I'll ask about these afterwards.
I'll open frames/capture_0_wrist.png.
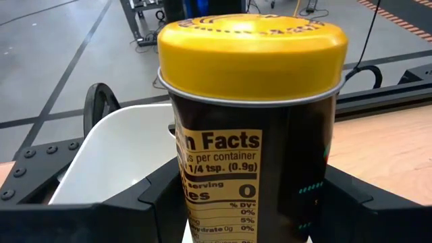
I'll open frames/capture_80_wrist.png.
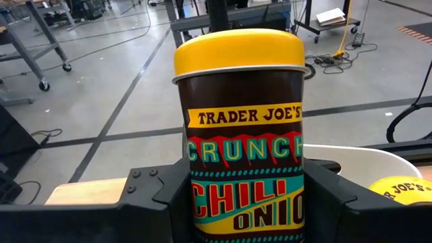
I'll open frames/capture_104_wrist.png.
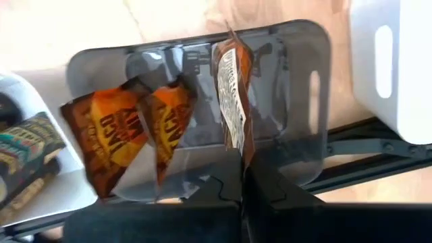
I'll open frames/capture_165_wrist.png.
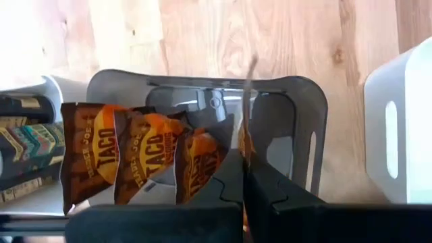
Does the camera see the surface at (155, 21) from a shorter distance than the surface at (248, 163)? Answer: No
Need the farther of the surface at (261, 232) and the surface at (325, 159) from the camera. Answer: The surface at (325, 159)
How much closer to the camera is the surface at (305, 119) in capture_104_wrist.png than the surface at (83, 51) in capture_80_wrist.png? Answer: 355.0 cm
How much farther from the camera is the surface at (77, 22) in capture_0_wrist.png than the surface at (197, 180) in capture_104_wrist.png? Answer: 256.8 cm
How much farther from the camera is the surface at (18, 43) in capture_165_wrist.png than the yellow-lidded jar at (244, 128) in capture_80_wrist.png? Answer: 23.1 cm
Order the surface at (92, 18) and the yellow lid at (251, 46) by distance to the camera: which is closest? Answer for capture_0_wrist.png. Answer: The yellow lid at (251, 46)
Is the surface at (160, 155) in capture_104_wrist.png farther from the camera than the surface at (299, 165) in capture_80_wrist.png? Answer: Yes
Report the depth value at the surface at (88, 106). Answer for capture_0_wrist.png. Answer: Approximately 20.3 cm
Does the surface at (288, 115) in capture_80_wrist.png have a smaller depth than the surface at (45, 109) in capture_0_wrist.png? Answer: Yes
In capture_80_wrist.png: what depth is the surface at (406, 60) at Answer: Approximately 195.8 cm
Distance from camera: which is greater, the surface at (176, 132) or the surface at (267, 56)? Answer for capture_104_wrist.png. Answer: The surface at (267, 56)
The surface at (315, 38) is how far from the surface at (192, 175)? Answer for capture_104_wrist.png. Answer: Approximately 20.2 cm
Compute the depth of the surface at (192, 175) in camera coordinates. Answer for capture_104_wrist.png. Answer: Approximately 27.7 cm
